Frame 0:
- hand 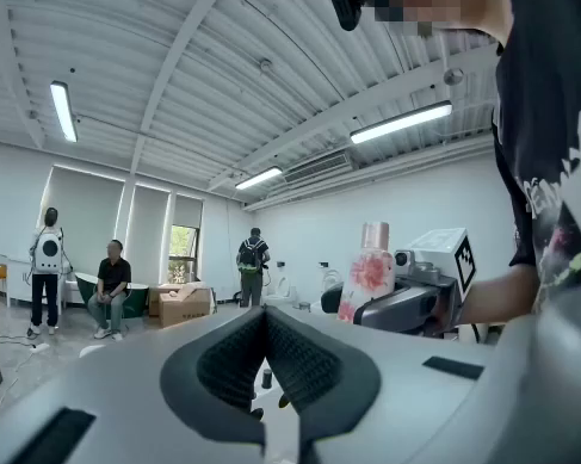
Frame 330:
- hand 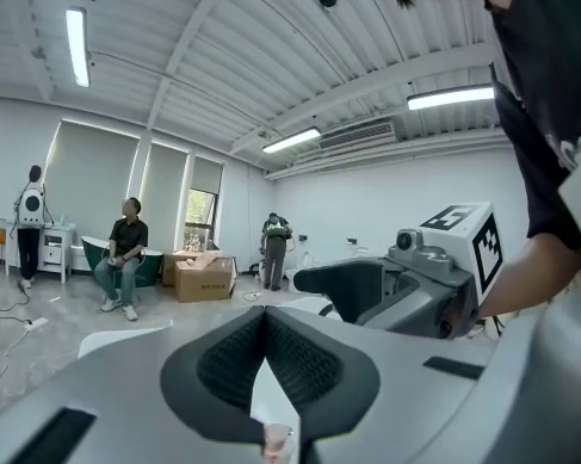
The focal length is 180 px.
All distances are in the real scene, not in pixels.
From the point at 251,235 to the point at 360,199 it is two hundred eighty-six centimetres.
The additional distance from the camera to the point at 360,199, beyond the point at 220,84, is one hundred seventy-two centimetres.
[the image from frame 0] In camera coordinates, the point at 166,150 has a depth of two hundred sixty-four centimetres.
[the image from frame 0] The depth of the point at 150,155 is two hundred seventy-three centimetres.
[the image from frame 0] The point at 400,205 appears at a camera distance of three hundred fifteen centimetres.
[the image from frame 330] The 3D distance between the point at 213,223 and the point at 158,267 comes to one hundred seventy-seven centimetres.
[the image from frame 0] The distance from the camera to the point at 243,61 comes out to one hundred thirty-one centimetres.
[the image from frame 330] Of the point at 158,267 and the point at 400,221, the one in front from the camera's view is the point at 158,267.
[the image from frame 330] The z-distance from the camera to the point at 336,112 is two hundred fifty-six centimetres.
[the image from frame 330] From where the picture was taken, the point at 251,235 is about four hundred seventy-seven centimetres away.
